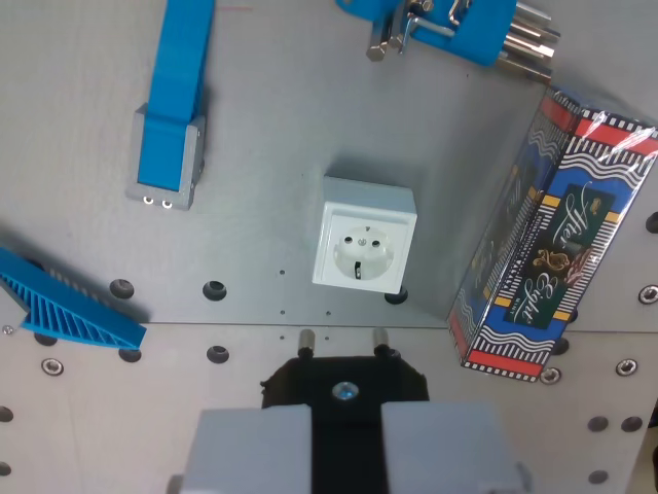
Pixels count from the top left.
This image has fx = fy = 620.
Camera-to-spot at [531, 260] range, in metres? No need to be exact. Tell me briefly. 0.40 m from the camera.
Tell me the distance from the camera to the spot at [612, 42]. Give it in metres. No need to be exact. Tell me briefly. The camera is 0.40 m from the spot at [612, 42].
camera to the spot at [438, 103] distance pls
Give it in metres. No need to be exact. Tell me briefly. It's roughly 0.41 m from the lens.
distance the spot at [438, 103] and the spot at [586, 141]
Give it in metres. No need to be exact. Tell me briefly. Straight line: 0.10 m.
